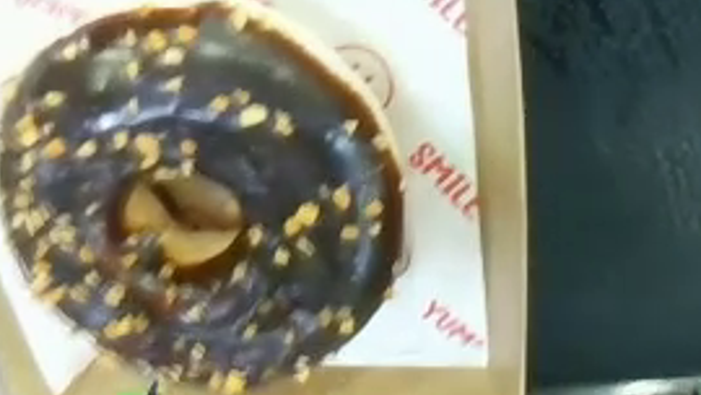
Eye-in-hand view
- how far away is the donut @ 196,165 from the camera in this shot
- 0.187 m.
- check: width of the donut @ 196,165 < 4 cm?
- No.
